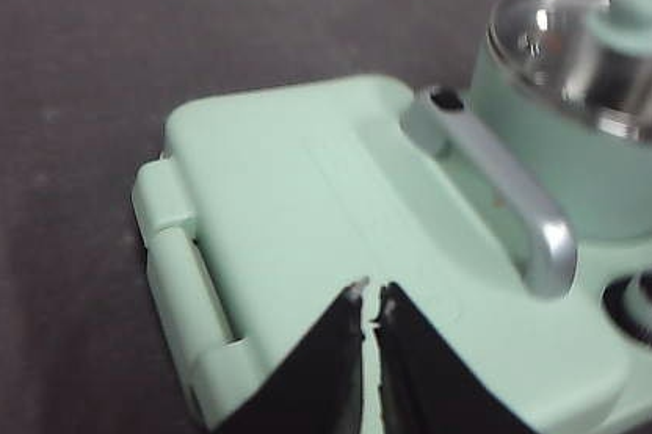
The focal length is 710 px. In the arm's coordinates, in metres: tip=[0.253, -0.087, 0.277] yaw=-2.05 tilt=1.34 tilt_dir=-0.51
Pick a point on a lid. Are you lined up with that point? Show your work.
Lid: pixel (599, 54)
Where the gripper would land if lowered vertically: below the picture
Offset right in the picture ≈ 0.149 m
Offset up in the picture ≈ 0.304 m
Picture right, in the arm's axes = (cos(yaw), sin(yaw)) = (cos(-2.05), sin(-2.05)) = (-0.461, -0.887)
Picture up, in the arm's axes = (-sin(yaw), cos(yaw)) = (0.887, -0.461)
Move = offset right × picture right + offset up × picture up = 0.149 × (-0.461, -0.887) + 0.304 × (0.887, -0.461) = (0.201, -0.272) m
Target = tip + move = (0.253, -0.087) + (0.201, -0.272) = (0.454, -0.359) m
Length of the move = √(0.201² + (-0.272)²) = 0.338 m
Lined up (within 0.02 m)? 0.338 ≥ 0.02, so no
